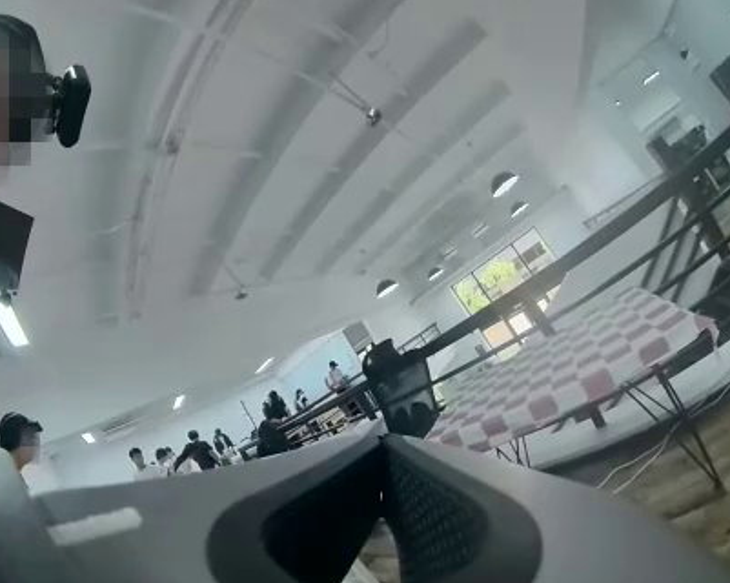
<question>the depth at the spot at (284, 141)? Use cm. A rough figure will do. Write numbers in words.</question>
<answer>Three hundred ten centimetres</answer>
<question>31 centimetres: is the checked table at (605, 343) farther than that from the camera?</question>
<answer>Yes</answer>
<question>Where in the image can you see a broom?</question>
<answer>Not in this picture</answer>
